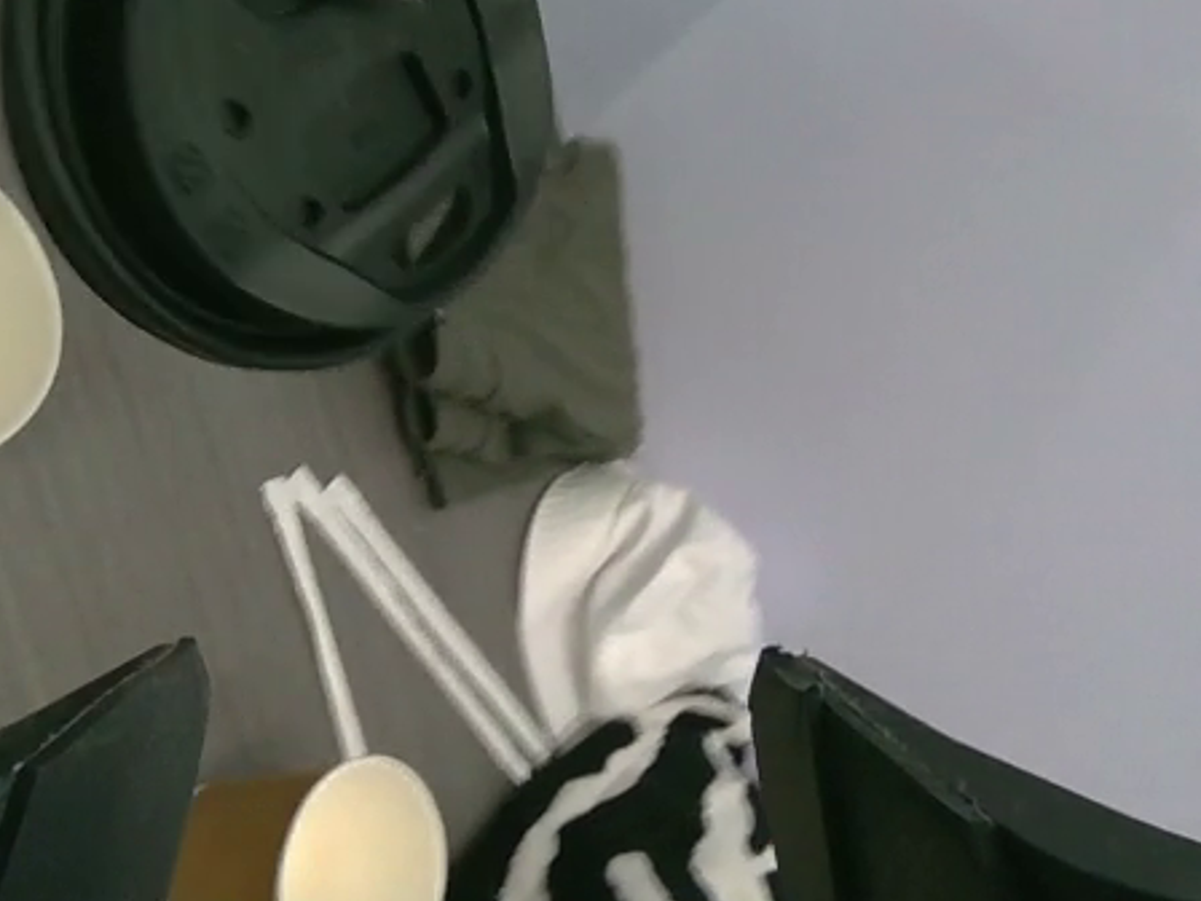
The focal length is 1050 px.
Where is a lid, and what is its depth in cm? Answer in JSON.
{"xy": [274, 162], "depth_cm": 15.1}
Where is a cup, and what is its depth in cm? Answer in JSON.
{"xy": [328, 891], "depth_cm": 43.2}
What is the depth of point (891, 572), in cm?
69.9
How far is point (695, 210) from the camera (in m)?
0.705
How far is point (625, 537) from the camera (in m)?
0.667
